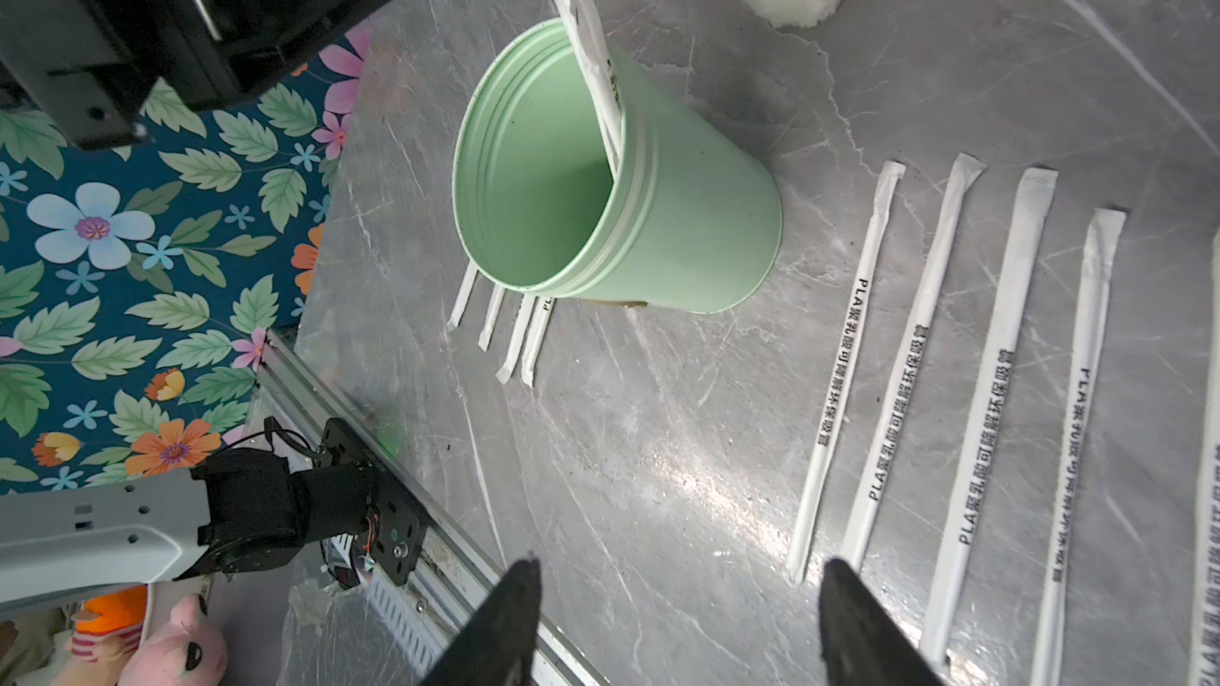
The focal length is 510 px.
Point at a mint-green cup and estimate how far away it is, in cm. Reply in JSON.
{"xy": [667, 236], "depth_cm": 22.0}
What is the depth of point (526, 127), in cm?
25.2
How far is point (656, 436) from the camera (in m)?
0.349
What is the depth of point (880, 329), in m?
0.277
